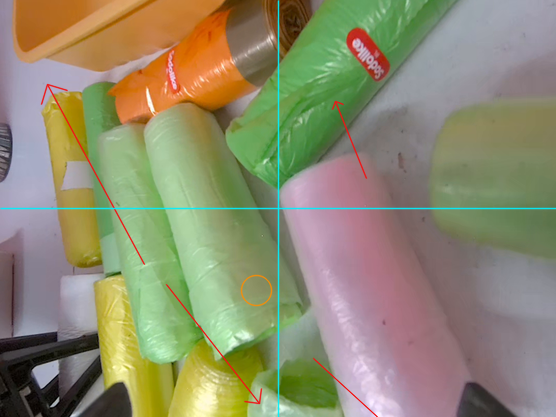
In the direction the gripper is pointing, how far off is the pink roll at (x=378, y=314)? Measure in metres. 0.037 m.
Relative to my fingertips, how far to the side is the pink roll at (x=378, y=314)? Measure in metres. 0.031 m to the right.
